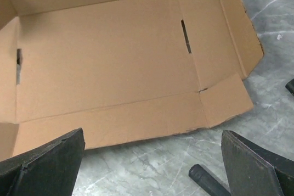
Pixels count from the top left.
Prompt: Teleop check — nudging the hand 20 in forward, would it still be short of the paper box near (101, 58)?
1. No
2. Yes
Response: 1

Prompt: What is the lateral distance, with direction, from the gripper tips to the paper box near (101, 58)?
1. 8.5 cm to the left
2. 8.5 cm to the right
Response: 1

